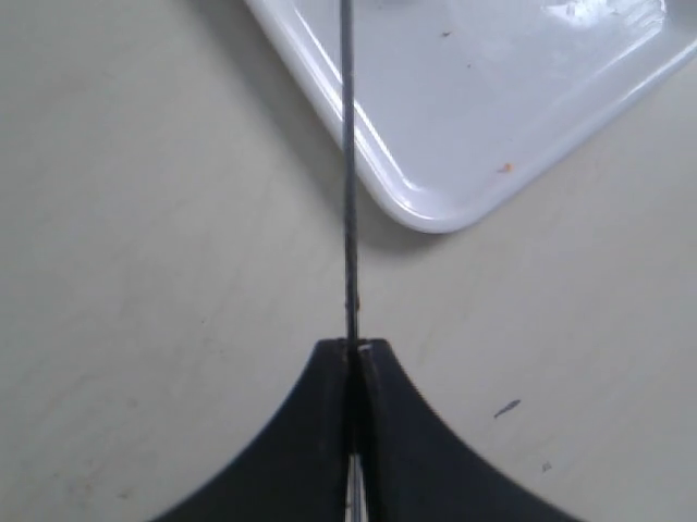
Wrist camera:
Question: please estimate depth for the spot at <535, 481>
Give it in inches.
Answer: 9.0

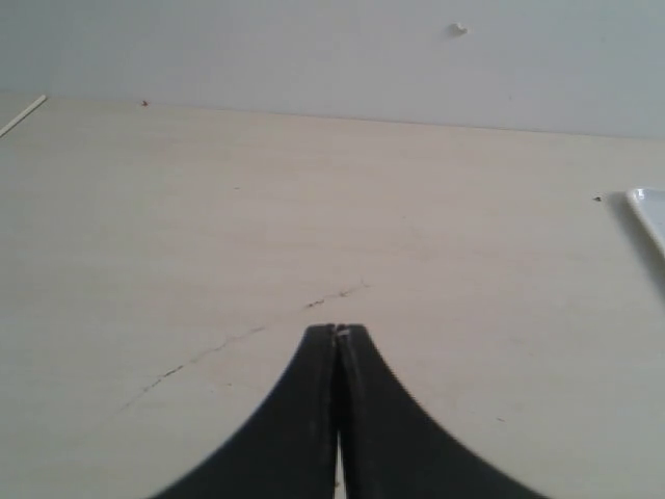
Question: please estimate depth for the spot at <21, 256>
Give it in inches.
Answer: 15.8

